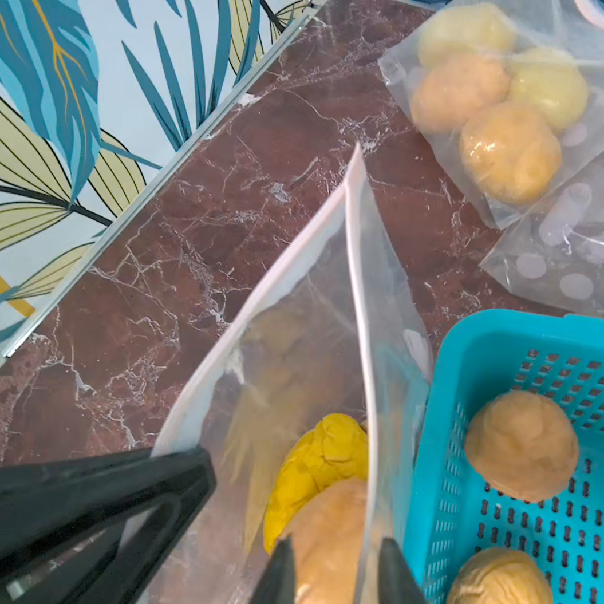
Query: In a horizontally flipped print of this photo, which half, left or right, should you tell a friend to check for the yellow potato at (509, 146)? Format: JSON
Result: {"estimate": "left"}
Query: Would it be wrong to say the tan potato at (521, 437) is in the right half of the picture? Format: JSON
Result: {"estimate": "no"}
